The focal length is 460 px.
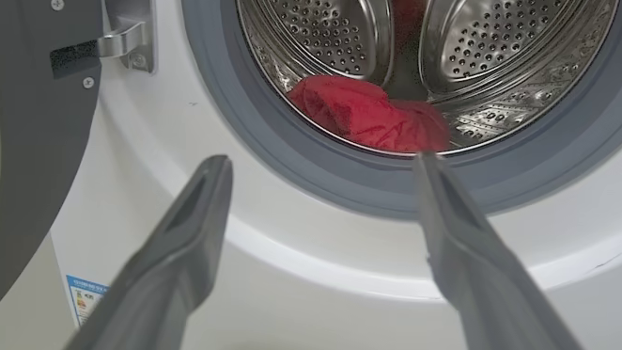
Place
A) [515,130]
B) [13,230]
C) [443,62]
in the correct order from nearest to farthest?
[13,230] → [515,130] → [443,62]

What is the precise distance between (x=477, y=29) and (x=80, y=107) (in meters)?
0.58

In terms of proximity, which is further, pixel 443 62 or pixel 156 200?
pixel 443 62

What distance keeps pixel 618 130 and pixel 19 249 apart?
432 millimetres

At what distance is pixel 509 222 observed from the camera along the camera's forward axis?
389mm

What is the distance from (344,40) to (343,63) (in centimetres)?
3.8

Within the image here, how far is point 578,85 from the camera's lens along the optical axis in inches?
14.10

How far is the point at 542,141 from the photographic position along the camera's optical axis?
0.37 m

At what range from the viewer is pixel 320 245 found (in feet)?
1.47

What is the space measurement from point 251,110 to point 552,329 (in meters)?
0.33

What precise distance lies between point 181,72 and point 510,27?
1.735 feet

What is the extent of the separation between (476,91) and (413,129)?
0.28m

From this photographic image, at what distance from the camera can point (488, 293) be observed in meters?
0.07

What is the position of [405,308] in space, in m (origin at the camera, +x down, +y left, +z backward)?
(0.126, -0.090, -0.447)

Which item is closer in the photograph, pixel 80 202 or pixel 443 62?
pixel 80 202

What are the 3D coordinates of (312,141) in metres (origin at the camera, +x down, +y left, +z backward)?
(-0.032, -0.001, -0.442)

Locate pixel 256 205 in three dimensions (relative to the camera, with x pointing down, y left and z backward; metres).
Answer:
(0.028, 0.050, -0.436)

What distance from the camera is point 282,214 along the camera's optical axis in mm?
435

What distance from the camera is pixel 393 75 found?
755mm

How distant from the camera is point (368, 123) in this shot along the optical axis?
1.618 feet

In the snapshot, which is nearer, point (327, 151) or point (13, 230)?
point (13, 230)

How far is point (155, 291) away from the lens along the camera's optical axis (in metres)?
0.08

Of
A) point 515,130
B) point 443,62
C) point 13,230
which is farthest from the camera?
point 443,62
